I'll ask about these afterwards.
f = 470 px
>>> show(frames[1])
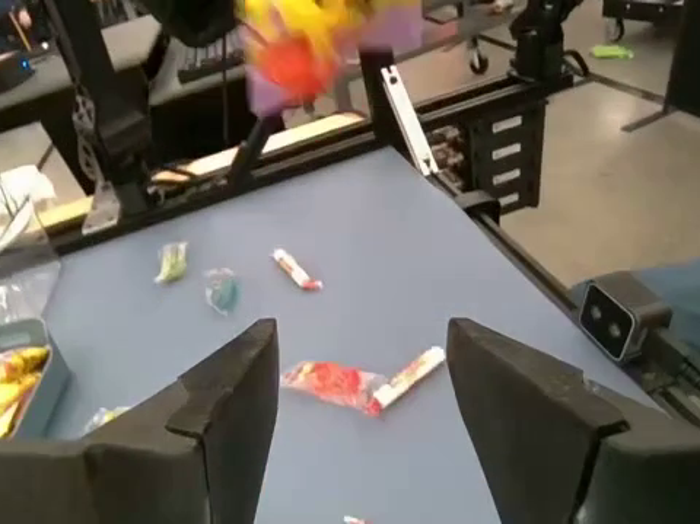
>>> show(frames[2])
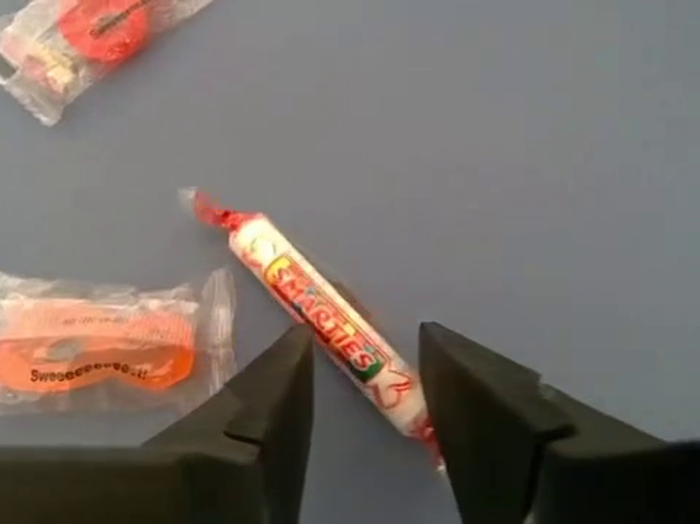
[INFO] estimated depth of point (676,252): 13 centimetres
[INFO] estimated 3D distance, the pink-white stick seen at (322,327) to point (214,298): 3 centimetres
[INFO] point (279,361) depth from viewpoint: 8 centimetres
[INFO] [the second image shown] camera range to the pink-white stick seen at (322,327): 11 centimetres
